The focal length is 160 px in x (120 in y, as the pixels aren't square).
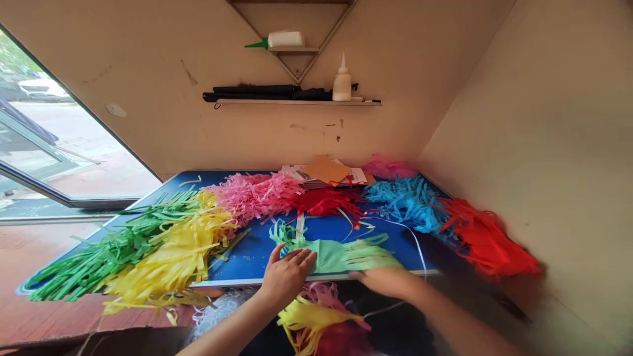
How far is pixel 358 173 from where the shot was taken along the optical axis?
719 mm

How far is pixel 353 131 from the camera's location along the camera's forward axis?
678mm

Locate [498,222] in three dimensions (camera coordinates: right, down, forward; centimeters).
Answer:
(52.7, 17.7, 46.1)

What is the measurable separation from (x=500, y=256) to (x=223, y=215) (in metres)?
0.741

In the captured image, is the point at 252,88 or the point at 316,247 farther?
the point at 252,88

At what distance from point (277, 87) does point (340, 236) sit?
25.81 inches

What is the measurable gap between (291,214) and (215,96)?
560mm

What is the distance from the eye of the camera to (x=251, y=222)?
49.9cm

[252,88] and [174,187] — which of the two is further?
[174,187]

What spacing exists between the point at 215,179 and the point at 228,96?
45.4 cm

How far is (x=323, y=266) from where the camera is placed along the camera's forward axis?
33.5 cm

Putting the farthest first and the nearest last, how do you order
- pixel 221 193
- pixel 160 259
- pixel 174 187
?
pixel 174 187 > pixel 221 193 > pixel 160 259

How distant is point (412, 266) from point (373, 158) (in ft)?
1.821

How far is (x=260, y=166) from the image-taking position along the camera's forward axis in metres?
0.753

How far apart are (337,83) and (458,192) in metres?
0.705

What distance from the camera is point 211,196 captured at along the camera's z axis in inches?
23.01

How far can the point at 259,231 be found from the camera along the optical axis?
470 mm

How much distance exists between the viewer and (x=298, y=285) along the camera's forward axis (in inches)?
11.53

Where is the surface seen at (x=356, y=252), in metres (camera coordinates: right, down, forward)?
(0.083, 0.231, 0.363)

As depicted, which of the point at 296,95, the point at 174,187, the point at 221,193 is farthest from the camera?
the point at 174,187

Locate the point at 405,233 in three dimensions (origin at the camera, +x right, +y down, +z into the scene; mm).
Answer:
(259, 227, 477)

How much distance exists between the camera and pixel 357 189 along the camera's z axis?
659mm
